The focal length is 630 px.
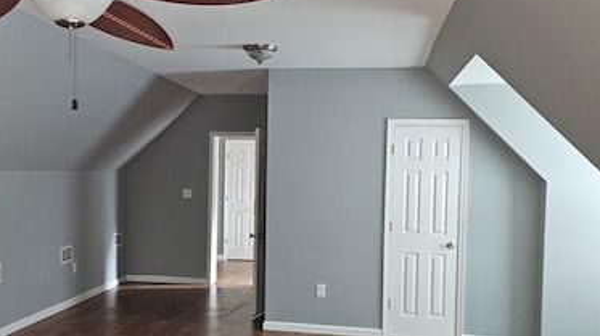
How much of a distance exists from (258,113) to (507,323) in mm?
3883

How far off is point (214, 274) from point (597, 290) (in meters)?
4.71

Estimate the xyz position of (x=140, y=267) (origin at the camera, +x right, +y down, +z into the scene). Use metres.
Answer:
(-2.16, 1.35, 8.30)

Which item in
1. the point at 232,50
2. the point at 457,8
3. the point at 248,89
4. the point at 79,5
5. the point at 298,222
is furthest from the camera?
the point at 248,89

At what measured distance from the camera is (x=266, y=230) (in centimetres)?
606

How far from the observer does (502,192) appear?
18.9 feet

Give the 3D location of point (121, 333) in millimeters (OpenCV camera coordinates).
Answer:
(-1653, 1535, 5632)

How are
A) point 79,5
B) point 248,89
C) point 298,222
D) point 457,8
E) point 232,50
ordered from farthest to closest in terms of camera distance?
point 248,89 > point 298,222 > point 232,50 > point 457,8 > point 79,5

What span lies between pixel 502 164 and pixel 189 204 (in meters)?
4.08

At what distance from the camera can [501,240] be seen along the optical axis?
18.9 feet

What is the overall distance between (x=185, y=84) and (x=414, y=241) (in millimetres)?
3075

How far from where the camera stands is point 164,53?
16.8 ft

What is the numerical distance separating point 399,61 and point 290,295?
237 centimetres

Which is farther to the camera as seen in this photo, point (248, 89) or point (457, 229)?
point (248, 89)

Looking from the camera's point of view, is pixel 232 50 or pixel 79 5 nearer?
pixel 79 5

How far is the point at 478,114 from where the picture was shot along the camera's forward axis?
5547 mm

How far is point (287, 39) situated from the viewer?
4600mm

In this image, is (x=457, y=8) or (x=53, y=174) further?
(x=53, y=174)

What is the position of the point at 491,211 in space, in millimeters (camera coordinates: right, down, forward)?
(1701, 393, 5781)

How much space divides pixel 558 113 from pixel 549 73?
0.41m

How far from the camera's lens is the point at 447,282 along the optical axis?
585 centimetres

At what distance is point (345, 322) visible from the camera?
5.92 metres

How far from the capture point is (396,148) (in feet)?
19.2
